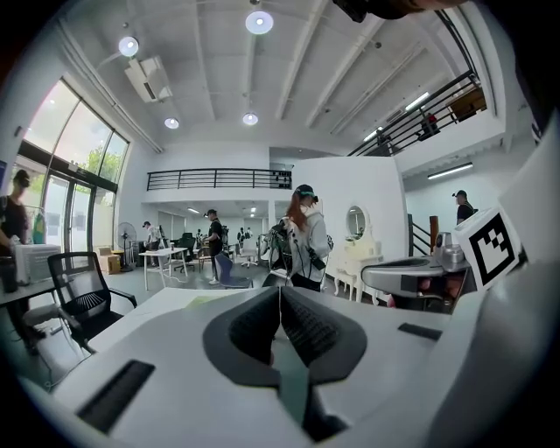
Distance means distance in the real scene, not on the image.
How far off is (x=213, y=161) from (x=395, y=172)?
6597mm

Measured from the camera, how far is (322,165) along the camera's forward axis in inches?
137.68

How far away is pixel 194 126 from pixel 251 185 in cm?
444.6

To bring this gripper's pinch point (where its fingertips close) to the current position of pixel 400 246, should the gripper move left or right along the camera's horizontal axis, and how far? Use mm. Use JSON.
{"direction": "right", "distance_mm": 1761}

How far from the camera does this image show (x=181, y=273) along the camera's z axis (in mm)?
3510

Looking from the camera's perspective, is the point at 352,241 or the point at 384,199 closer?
the point at 384,199

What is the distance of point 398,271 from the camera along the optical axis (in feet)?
0.392

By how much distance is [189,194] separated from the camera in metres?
5.154

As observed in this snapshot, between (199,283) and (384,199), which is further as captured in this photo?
(199,283)

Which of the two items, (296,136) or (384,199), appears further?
(296,136)

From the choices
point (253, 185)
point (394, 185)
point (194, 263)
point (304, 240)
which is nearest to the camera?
point (304, 240)

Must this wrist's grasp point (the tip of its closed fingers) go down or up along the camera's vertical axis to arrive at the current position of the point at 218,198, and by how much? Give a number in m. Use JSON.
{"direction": "up", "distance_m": 1.103}

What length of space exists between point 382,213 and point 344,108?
6366mm

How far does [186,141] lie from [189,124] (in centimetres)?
95.0

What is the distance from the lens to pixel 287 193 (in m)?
6.062

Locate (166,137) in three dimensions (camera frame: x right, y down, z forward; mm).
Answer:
(-5767, -4336, 4878)

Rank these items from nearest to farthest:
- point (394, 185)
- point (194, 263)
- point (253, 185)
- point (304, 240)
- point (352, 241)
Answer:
point (304, 240) → point (394, 185) → point (352, 241) → point (194, 263) → point (253, 185)

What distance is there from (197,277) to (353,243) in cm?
412.1

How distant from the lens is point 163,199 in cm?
485.2

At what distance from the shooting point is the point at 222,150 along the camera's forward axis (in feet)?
18.555

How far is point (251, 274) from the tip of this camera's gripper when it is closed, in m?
4.148

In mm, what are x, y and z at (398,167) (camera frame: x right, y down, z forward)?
(1825, -841, 1544)

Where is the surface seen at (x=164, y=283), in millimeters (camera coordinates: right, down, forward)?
(-2462, 1302, 2160)

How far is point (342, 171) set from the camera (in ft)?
8.935

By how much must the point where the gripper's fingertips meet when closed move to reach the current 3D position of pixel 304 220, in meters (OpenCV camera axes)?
(0.197, -0.072, 0.983)

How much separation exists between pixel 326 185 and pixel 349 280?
234.8 centimetres

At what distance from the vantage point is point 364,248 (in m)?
2.111
